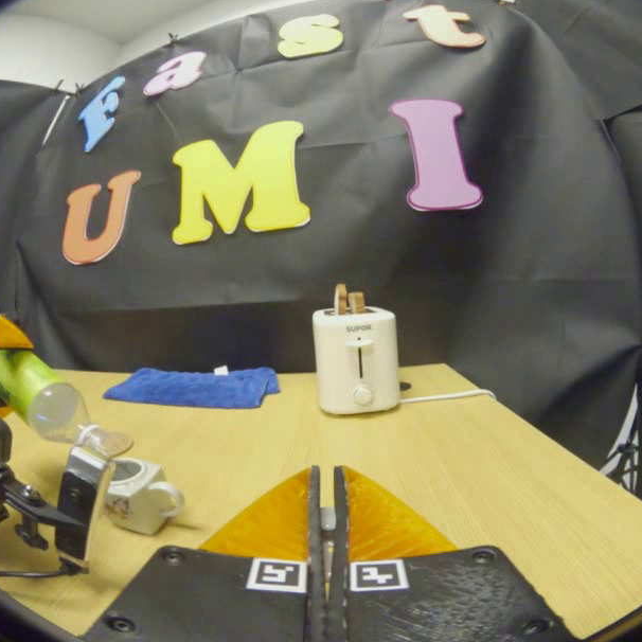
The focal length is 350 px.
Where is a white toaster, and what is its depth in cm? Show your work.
Position in the image: (356, 358)
Edges: (316, 362), (398, 357)
Size in pixels = √((398 − 316)² + (362 − 357)²) = 82 px
Actual size ≈ 12.3 cm
Distance = focal length × actual size / size in pixels = 350 × 12.3 / 82 = 52.5 cm
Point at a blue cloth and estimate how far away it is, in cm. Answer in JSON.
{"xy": [193, 387], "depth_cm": 67.3}
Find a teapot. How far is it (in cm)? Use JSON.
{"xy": [140, 494], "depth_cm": 21.5}
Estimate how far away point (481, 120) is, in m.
0.592
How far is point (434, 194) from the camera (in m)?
0.659
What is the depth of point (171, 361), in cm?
88.0
